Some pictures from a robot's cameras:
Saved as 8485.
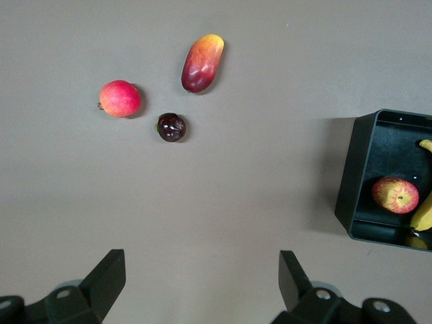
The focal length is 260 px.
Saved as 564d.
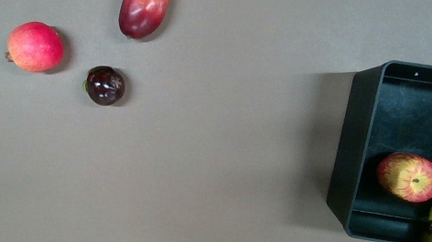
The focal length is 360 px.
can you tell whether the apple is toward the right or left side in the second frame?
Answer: Right.
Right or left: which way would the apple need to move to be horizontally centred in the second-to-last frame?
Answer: Left.
